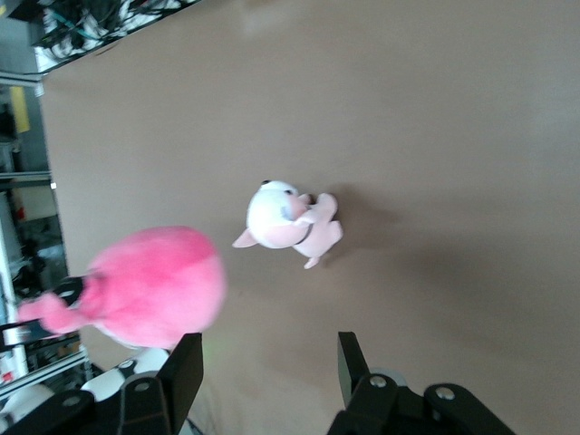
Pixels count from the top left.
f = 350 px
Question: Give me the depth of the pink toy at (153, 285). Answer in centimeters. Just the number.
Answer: 43.3

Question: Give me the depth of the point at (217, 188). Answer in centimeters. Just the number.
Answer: 86.0

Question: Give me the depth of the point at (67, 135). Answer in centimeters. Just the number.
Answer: 131.2

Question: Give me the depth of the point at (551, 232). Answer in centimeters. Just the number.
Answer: 47.5

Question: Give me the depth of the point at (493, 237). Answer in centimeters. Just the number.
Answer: 51.8

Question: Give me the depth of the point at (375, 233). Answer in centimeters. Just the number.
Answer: 62.9

